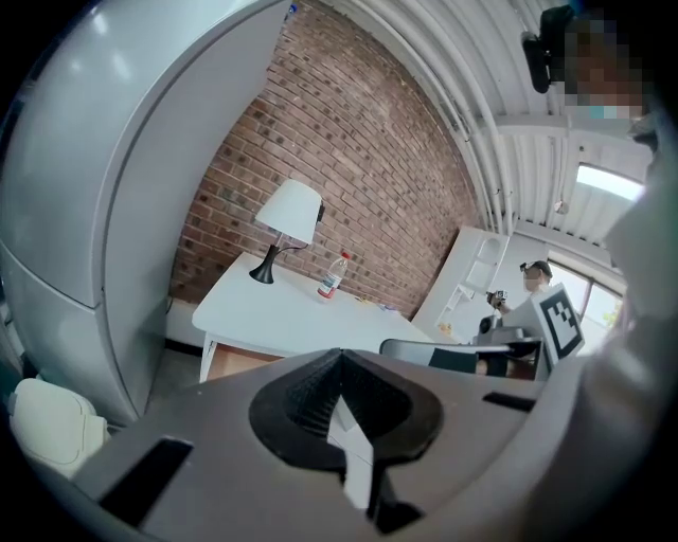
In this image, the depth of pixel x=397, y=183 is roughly 42.0 in.
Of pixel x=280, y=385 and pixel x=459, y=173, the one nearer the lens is pixel x=280, y=385.
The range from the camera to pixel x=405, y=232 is 49.8 in.
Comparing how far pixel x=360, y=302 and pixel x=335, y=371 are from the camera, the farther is pixel x=360, y=302.
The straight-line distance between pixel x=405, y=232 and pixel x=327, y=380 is 53.2 in.
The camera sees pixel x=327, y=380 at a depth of 3.5 in.
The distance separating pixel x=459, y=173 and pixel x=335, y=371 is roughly 85.5 in.
